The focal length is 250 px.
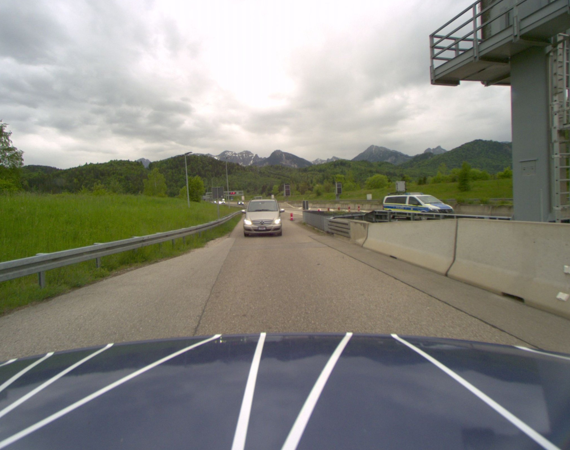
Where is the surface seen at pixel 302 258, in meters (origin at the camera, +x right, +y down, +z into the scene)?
(0.49, 1.00, 7.96)

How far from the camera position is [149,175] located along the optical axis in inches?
2230

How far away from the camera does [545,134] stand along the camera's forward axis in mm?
5921

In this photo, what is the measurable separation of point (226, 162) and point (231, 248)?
137ft

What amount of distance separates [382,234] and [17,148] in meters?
43.3

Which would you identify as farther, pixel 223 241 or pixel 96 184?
pixel 96 184

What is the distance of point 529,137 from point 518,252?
3739 mm

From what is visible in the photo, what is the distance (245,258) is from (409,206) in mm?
15100

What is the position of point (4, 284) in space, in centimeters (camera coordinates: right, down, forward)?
(-442, 95, 371)

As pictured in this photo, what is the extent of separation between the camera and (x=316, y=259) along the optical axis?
7.75 metres

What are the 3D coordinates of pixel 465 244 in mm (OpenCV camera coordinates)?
(3308, 348, 5086)

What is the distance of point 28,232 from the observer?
7.23m

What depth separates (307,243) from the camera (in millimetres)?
10926

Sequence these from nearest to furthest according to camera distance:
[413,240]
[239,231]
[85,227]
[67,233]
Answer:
[413,240] → [67,233] → [85,227] → [239,231]

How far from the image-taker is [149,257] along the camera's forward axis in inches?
310

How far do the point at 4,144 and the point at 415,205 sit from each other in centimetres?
4437

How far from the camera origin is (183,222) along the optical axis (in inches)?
583

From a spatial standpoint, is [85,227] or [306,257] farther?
[85,227]

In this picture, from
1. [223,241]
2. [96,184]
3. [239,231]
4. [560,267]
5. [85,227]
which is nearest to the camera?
[560,267]

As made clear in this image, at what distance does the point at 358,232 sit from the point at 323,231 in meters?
4.85

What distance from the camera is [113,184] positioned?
33.9 meters

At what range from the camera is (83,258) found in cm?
512

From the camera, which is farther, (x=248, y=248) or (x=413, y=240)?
(x=248, y=248)
